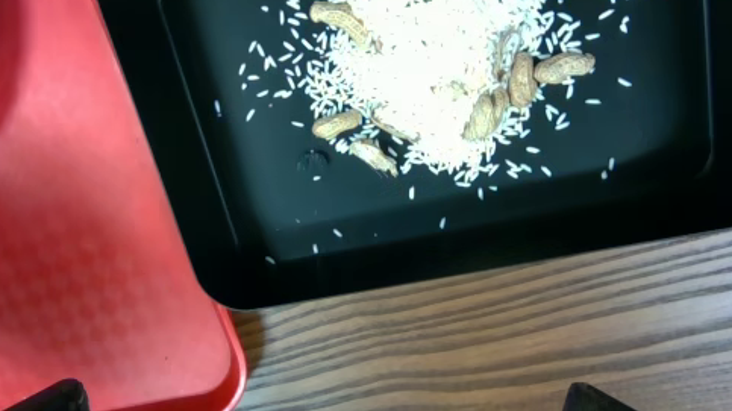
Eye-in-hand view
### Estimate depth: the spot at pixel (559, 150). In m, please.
about 0.252 meters

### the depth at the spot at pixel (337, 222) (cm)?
about 27.4 centimeters

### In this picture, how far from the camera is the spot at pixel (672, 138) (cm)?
about 24.6 centimeters

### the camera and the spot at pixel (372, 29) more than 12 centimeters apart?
yes

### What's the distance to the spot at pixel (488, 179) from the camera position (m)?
about 0.259 meters

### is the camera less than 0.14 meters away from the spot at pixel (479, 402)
no

